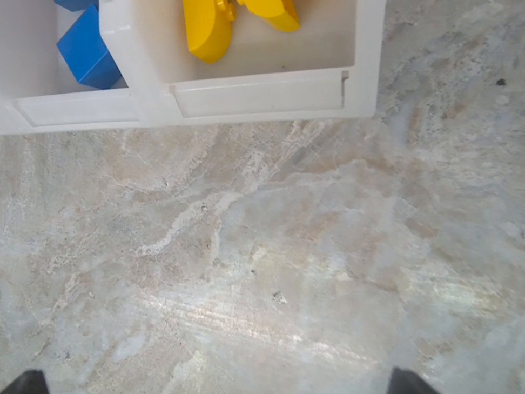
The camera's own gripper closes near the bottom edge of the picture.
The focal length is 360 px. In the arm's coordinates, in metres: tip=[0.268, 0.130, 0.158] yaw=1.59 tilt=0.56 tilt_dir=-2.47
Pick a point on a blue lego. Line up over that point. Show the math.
Blue lego: at (81, 47)
Spot straight below the gripper: (299, 260)
Gap right in the picture ~ -0.136 m
Gap up in the picture ~ 0.131 m
Picture right, in the arm's axes = (cos(yaw), sin(yaw)) = (cos(1.59), sin(1.59)) = (-0.019, 1.000)
Picture up, in the arm's axes = (-sin(yaw), cos(yaw)) = (-1.000, -0.019)
Move = gap right * picture right + gap up * picture up = -0.136 * (-0.019, 1.000) + 0.131 * (-1.000, -0.019) = (-0.128, -0.138) m
New position = tip + move = (0.268, 0.130) + (-0.128, -0.138) = (0.140, -0.008) m
Distance to move = sqrt((-0.128)**2 + (-0.138)**2) = 0.188 m
Already lined up (within 0.02 m)? 0.188 >= 0.02, so no
